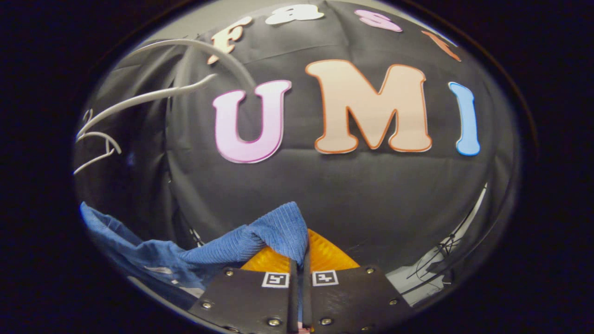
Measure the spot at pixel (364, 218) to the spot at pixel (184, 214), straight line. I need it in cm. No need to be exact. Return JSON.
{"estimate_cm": 88}
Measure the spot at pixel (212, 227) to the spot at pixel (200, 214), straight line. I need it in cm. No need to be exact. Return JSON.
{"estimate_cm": 9}
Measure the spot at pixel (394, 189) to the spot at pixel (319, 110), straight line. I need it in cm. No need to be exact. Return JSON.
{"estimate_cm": 33}
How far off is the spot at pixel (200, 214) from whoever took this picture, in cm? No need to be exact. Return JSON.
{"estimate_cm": 57}
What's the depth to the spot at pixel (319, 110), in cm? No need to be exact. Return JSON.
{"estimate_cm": 36}
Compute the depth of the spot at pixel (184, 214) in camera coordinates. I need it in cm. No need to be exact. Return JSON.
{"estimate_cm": 62}
